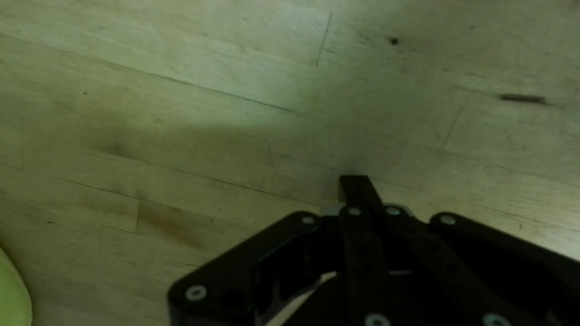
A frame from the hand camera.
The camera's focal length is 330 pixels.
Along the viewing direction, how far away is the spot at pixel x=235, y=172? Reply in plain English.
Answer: Maybe 17.7 centimetres.
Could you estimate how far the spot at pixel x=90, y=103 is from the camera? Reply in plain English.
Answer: I'd say 16.7 centimetres.
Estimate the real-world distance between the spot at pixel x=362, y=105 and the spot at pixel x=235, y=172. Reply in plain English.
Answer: I get 7.4 centimetres.
